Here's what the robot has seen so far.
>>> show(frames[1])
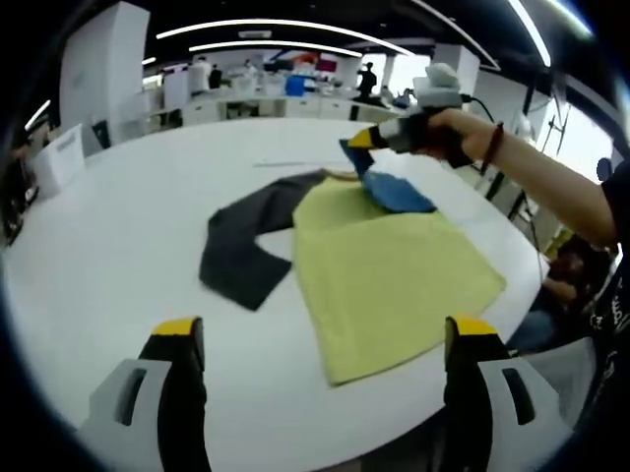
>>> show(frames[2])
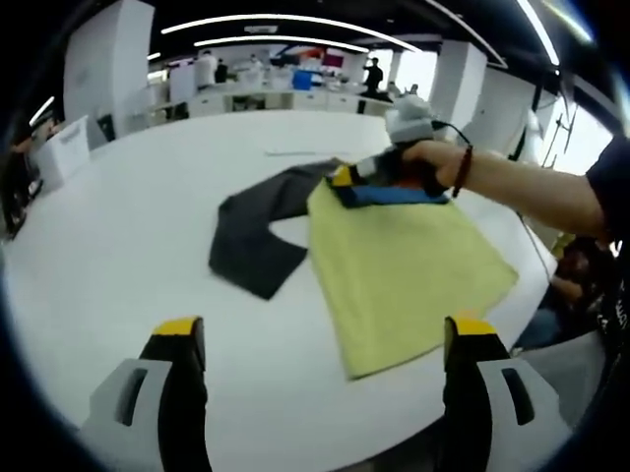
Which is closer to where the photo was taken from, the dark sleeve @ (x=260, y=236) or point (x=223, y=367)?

Point (x=223, y=367).

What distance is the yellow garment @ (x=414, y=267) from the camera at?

Approx. 26.4 cm.

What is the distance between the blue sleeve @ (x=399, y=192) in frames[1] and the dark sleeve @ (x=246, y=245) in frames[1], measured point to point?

Approx. 35.9 cm.

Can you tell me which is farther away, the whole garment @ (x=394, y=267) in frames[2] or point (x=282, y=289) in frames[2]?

The whole garment @ (x=394, y=267) in frames[2].

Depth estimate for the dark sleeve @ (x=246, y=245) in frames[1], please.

Approx. 28.1 cm.

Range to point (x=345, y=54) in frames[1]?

Approx. 418.5 cm.

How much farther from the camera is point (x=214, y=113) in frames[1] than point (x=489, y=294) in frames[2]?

147.9 cm.

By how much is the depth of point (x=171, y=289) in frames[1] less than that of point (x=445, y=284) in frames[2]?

3.7 cm.

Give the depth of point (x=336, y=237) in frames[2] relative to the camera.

Approx. 28.7 cm.

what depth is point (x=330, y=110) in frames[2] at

Approx. 214.2 cm.

